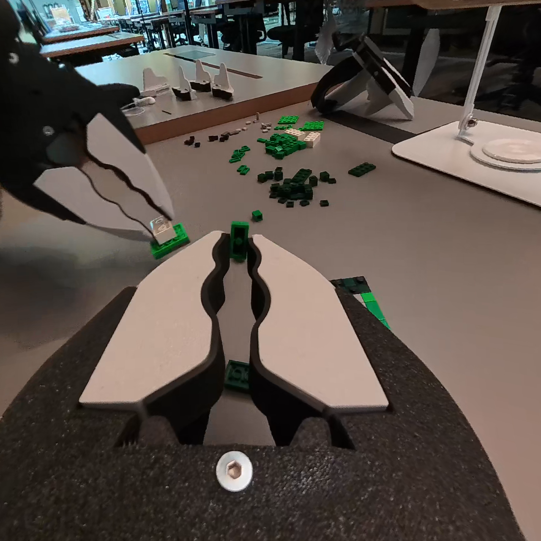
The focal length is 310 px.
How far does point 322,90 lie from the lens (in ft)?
1.74

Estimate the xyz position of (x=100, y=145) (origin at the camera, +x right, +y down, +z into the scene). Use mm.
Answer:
(-123, -90, 202)

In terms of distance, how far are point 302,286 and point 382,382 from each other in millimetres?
36

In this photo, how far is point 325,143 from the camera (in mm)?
466

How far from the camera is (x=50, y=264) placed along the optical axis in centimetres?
28.8

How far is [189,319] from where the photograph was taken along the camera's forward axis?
0.08 meters

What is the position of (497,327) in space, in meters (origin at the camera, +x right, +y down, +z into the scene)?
(0.145, 0.036, 0.220)

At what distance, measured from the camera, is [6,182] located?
177 mm

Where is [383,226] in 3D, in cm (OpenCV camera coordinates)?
(10.5, -4.4, 30.8)

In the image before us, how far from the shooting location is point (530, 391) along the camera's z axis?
0.19 metres

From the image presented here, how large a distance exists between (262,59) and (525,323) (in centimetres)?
98.2

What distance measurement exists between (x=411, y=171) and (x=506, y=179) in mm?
89

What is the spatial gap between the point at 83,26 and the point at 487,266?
527.4 centimetres

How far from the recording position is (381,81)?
0.48 meters

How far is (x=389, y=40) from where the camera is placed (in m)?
4.25

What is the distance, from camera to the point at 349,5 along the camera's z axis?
4.47m

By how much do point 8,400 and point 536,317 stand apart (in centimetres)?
35.4

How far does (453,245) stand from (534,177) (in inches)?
6.01
